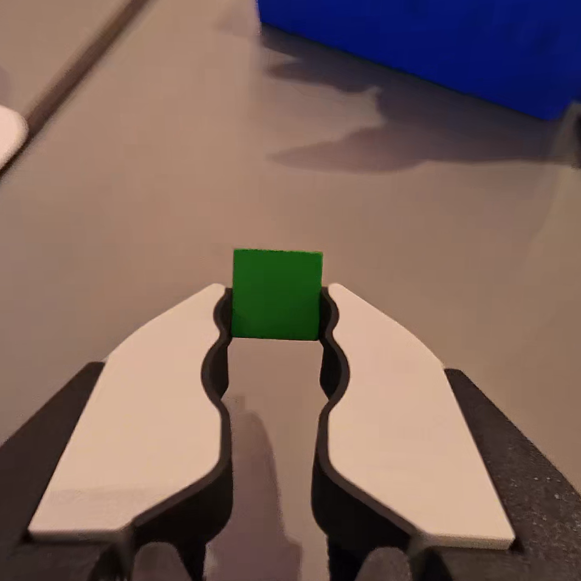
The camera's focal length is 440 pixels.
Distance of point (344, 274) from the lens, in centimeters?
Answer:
I'd say 30.5 centimeters.
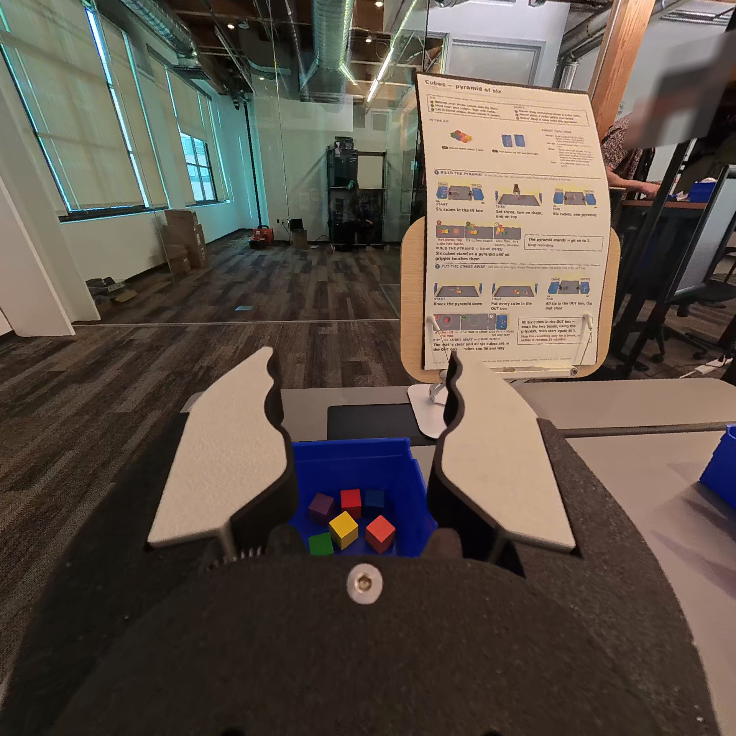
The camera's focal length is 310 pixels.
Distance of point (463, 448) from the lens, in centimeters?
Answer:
I'd say 7.9 centimeters.
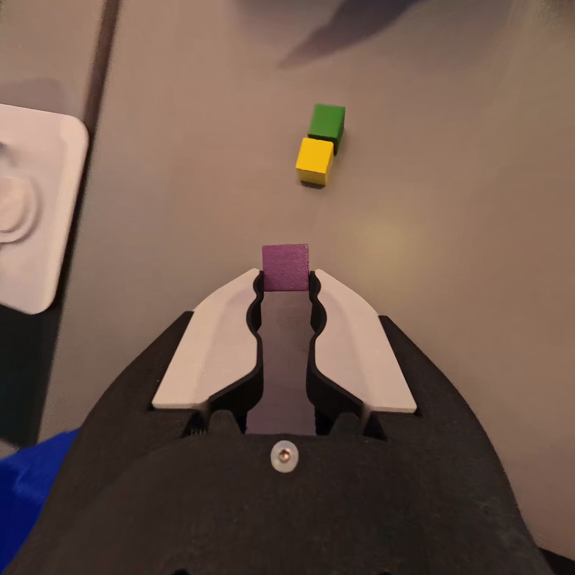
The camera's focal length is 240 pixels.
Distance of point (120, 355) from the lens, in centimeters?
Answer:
I'd say 26.0 centimeters.
